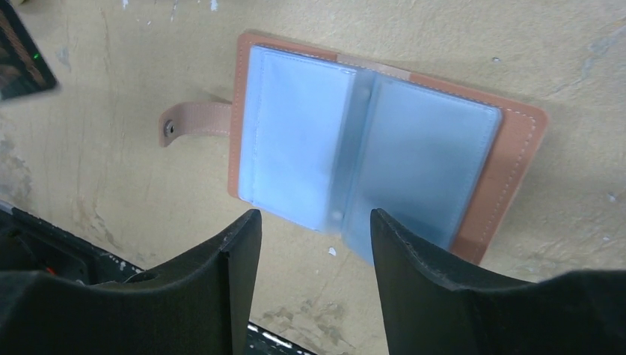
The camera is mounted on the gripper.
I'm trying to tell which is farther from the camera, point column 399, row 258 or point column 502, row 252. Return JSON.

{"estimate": "point column 502, row 252"}

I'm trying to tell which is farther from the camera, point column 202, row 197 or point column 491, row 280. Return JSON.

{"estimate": "point column 202, row 197"}

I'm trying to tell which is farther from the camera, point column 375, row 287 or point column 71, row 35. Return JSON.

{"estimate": "point column 71, row 35"}

